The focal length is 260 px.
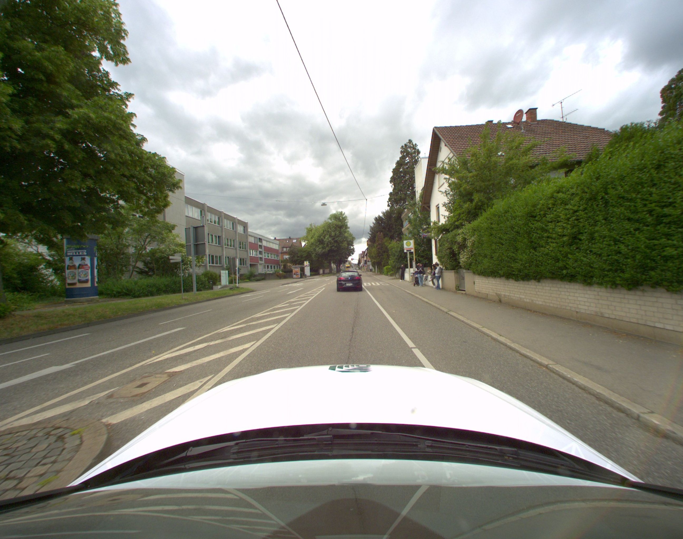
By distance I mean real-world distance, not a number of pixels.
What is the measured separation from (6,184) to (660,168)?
610 inches

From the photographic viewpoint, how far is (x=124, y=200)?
13453mm

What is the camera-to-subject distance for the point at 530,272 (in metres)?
6.94

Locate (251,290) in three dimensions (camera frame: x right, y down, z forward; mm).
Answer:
(-8675, 2015, 23364)

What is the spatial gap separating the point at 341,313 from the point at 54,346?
23.2ft

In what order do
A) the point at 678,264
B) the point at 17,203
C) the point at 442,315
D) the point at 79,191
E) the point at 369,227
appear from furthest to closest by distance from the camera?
1. the point at 369,227
2. the point at 79,191
3. the point at 17,203
4. the point at 442,315
5. the point at 678,264

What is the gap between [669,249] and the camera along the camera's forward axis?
12.0 ft

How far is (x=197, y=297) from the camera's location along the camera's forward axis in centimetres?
1640

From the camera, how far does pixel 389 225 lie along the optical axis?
186 feet

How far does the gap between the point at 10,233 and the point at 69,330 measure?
6.17m

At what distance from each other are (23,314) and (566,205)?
1667cm

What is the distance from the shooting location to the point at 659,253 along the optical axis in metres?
3.86

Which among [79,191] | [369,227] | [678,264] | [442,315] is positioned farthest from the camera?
[369,227]

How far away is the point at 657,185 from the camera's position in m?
3.74

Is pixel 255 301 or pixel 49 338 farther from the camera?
pixel 255 301

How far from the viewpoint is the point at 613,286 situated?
4.91 meters

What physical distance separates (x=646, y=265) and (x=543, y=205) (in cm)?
233

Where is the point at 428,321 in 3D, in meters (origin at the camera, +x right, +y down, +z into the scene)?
(2.13, 1.37, 6.62)

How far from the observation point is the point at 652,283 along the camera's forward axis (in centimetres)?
423

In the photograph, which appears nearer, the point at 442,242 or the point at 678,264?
the point at 678,264

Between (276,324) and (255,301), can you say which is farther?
(255,301)

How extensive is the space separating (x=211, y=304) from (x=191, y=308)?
155cm

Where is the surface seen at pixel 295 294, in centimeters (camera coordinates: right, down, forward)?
(-300, 155, 1503)
